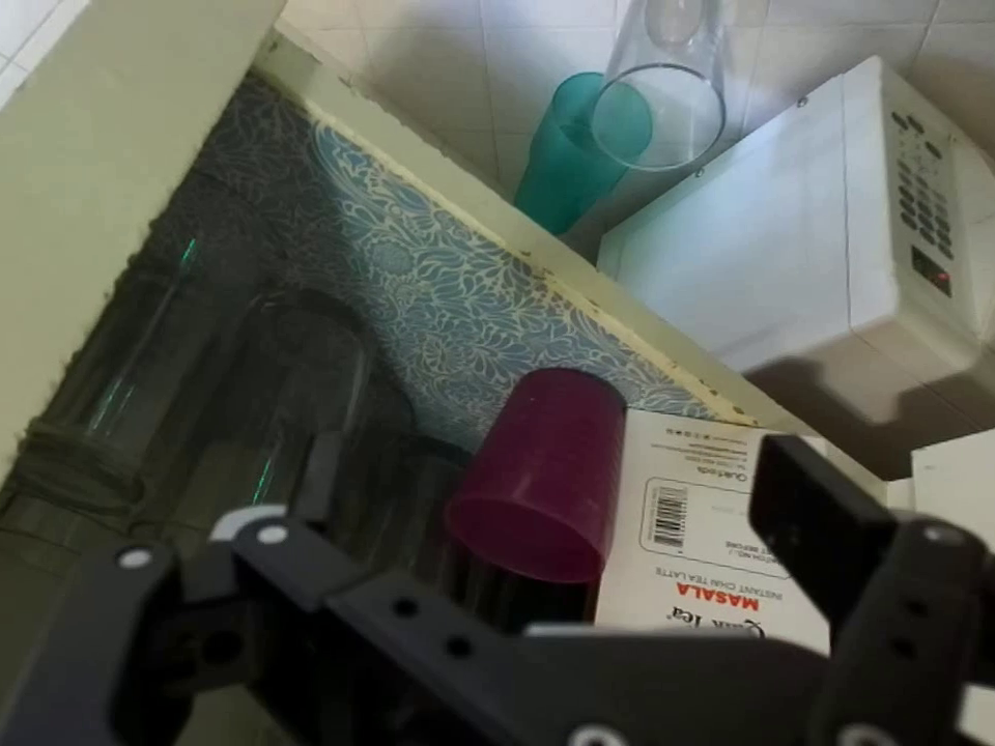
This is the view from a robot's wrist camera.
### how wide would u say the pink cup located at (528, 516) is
approx. 2.6in

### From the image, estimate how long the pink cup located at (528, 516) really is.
approx. 4.2in

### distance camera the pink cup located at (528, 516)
approx. 14.0in

